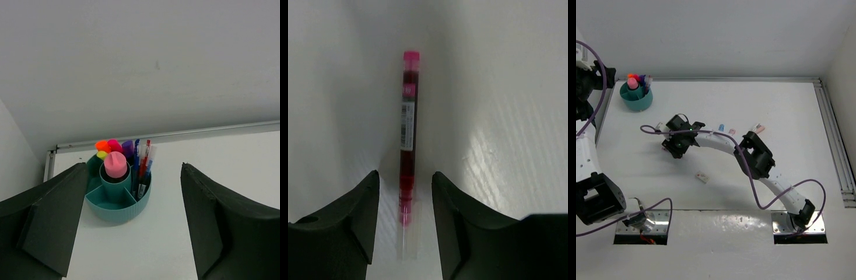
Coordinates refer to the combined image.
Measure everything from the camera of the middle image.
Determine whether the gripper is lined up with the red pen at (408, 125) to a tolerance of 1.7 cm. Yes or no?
No

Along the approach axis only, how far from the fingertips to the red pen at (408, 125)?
Approximately 1.8 cm.

